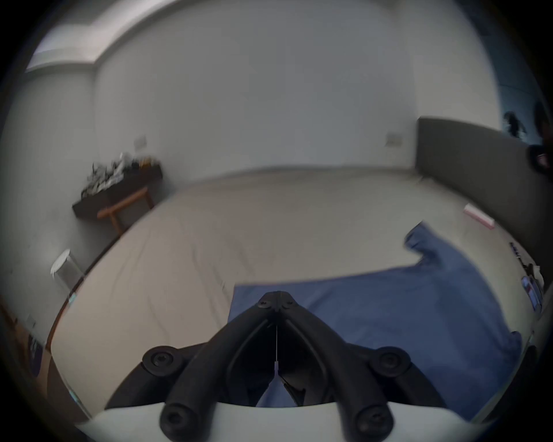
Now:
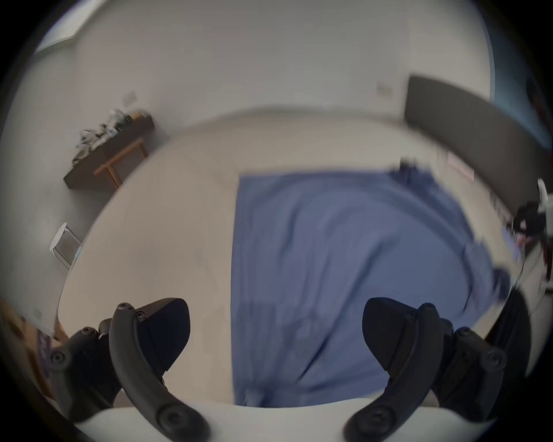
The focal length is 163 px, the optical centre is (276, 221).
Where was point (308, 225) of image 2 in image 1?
hidden
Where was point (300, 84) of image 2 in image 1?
[308, 140]
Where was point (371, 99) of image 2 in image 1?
[381, 150]
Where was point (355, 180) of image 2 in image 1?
[365, 281]
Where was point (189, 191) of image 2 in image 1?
[173, 279]
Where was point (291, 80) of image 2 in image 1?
[298, 135]
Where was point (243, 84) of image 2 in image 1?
[249, 140]
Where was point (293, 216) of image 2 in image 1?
hidden
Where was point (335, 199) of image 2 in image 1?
[337, 317]
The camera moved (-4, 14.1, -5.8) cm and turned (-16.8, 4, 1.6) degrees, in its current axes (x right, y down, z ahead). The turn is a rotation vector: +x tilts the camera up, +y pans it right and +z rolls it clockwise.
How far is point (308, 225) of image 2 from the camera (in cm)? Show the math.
In image 1: hidden, so can't triangulate
Estimated depth ≈ 31.1 cm
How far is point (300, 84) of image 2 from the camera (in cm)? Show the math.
In image 1: (308, 140)
Lens distortion: too large to triangulate
Estimated depth ≈ 93.0 cm
